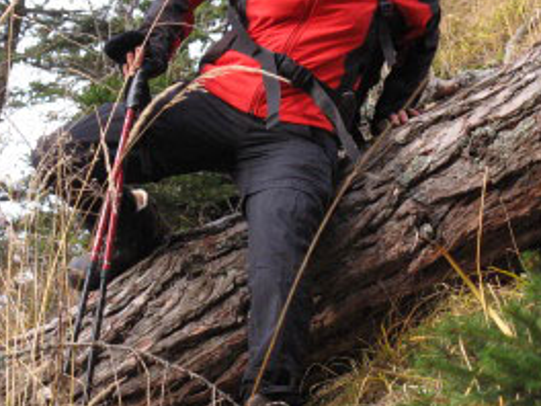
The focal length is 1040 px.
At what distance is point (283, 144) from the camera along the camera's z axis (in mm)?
4158

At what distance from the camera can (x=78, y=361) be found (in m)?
3.74

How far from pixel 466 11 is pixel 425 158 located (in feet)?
15.2

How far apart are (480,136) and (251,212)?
3.45 feet

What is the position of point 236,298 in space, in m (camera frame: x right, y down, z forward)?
(-0.13, 0.38, 4.16)

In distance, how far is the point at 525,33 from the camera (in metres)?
7.10

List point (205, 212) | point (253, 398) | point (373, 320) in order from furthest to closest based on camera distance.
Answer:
point (205, 212) > point (373, 320) > point (253, 398)

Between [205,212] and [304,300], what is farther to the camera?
[205,212]

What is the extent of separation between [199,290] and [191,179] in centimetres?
226

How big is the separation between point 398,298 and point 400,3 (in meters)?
1.25

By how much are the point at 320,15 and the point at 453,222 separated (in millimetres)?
1013

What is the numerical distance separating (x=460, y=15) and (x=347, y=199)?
15.4 feet

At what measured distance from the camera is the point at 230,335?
13.6ft

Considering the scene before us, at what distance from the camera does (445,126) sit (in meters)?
4.44

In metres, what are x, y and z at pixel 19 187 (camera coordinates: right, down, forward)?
(-0.70, -0.04, 2.94)

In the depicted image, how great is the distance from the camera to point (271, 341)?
3.75m

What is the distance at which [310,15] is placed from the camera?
4251mm

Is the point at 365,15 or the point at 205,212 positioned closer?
the point at 365,15

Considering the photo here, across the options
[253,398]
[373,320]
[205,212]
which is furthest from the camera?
[205,212]

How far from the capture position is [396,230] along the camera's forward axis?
14.0 ft

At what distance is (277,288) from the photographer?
386 cm

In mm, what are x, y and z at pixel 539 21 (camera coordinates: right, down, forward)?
(1866, -1256, 7105)
